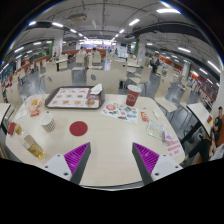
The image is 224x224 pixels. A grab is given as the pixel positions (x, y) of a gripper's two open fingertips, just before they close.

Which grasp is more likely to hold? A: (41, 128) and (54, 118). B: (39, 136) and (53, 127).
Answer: A

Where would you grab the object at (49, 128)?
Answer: [[41, 127], [55, 119]]

